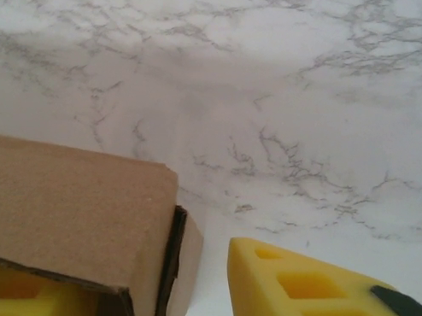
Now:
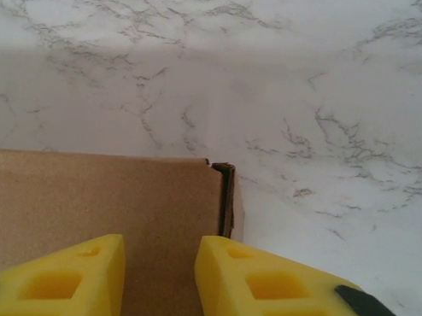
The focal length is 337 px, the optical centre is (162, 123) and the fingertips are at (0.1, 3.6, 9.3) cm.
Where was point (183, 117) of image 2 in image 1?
[134, 130]
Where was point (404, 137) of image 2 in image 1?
[337, 158]
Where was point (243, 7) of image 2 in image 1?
[198, 29]
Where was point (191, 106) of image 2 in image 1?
[143, 120]
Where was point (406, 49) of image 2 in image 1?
[341, 79]
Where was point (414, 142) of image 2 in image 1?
[346, 163]
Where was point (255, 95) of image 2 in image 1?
[205, 113]
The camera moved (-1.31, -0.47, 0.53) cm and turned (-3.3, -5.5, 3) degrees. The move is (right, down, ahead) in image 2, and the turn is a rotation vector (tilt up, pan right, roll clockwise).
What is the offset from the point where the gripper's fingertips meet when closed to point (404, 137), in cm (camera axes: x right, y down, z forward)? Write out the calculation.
Same point in image 1: (337, 158)
Lens distortion: small
With the camera's turn undone = (337, 158) rotated by (3.3, 5.5, -3) degrees = (381, 129)
Parallax in x = 381 − 404 = -23 px
Pixels from centre = 381 − 162 = 219 px
Depth = (focal length × move right − pixels from centre × move ahead) / parallax = (337 × (-1.31) − 219 × 0.53) / (-23) = (-441.47 − 116.07) / (-23) = -557.54 / (-23) = 24.2 cm
Right of the camera ≈ 17.6 cm
Down from the camera ≈ 1.0 cm
Offset = (right, down, depth) − fingertips = (17.6, 1.0, 24.2) − (0.1, 3.6, 9.3) = (17.5, -2.6, 14.9) cm
Is that point where the fingertips would close? no
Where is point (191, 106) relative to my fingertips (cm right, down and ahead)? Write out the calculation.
Same point in image 1: (143, 120)
Lens distortion: small
With the camera's turn undone = (143, 120) rotated by (3.3, 5.5, -3) degrees = (175, 101)
Parallax in x = 175 − 191 = -16 px
Pixels from centre = 175 − 162 = 13 px
Depth = (focal length × move right − pixels from centre × move ahead) / parallax = (337 × (-1.31) − 13 × 0.53) / (-16) = (-441.47 − 6.89) / (-16) = -448.36 / (-16) = 28.0 cm
Right of the camera = (x − centre x) × depth / focal length = (191 − 162) × 28.0 / 337 = 2.4 cm
Down from the camera = (y − centre y) × depth / focal length = (106 − 123) × 28.0 / 337 = -1.4 cm
Offset = (right, down, depth) − fingertips = (2.4, -1.4, 28.0) − (0.1, 3.6, 9.3) = (2.3, -5.0, 18.7) cm
Is that point where the fingertips would close? no
